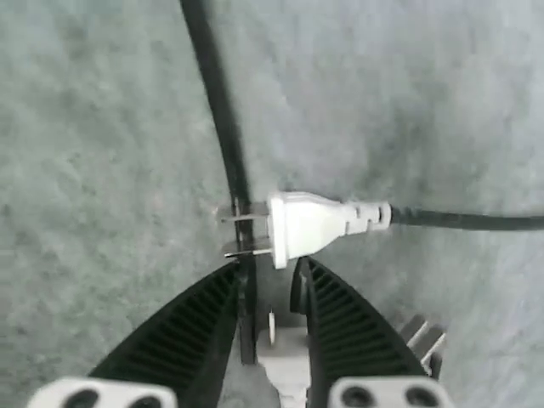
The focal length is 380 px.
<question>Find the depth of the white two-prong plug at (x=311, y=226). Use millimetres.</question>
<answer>Approximately 122 millimetres</answer>
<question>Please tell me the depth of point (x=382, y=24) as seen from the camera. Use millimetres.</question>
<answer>Approximately 109 millimetres</answer>
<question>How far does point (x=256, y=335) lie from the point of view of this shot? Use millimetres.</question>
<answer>Approximately 143 millimetres</answer>
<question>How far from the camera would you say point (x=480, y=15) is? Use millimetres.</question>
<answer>Approximately 113 millimetres</answer>
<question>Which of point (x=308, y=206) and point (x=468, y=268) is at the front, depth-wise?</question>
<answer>Point (x=308, y=206)</answer>
